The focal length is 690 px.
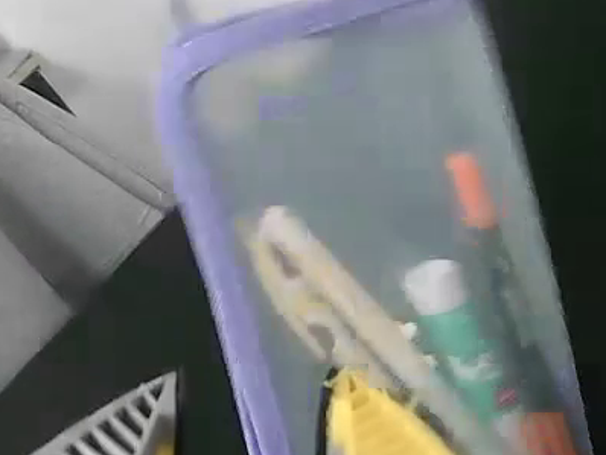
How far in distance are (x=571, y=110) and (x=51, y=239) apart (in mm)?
521

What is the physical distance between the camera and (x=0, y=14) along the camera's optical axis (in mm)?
1857

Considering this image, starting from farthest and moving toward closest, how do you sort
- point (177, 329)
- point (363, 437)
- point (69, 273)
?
1. point (69, 273)
2. point (177, 329)
3. point (363, 437)

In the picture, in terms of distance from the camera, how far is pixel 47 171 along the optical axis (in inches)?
28.47

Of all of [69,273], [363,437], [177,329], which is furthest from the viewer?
[69,273]

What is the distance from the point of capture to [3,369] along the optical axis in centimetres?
68.9

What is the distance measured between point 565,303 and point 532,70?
0.625 ft

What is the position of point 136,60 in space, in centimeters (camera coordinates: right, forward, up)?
(-50.5, 204.3, 51.0)

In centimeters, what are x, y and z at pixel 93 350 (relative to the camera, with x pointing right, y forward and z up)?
(-16.8, 54.9, -10.0)

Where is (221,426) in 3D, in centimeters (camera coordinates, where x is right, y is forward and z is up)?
(-5.0, 42.4, -12.0)

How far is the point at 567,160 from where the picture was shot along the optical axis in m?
0.418

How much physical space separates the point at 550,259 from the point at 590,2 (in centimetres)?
22.0

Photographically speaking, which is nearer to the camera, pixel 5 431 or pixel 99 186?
pixel 5 431

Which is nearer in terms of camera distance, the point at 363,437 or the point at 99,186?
the point at 363,437

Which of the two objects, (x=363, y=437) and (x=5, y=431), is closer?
(x=363, y=437)

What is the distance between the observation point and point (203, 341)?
48.5 centimetres

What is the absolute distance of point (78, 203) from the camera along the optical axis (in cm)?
74.6

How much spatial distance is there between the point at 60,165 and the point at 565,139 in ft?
1.712

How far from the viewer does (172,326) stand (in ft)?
1.687

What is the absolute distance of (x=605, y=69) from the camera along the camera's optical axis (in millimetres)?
449

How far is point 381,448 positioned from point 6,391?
0.549 m

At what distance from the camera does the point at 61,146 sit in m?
0.745
